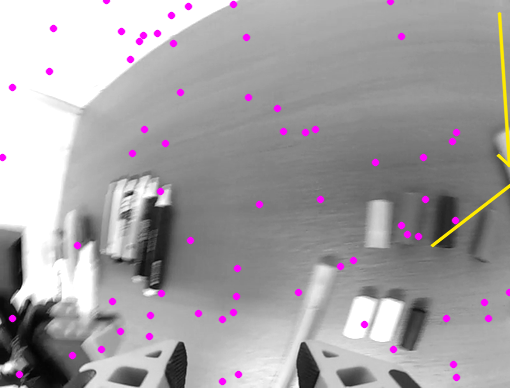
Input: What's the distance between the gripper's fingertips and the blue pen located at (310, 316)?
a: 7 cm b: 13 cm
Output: b
